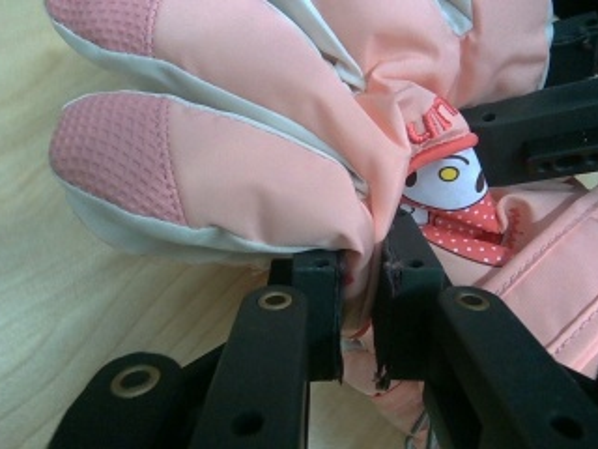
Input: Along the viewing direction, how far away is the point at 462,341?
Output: The camera depth at the point at 462,341 is 5.8 cm.
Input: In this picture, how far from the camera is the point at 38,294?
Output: The point at 38,294 appears at a camera distance of 13.7 cm.
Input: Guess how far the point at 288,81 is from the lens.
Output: The camera is separated from the point at 288,81 by 7.6 cm.
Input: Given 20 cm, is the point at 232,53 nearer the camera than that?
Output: Yes
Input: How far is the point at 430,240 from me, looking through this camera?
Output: The point at 430,240 lies at roughly 8.9 cm from the camera.
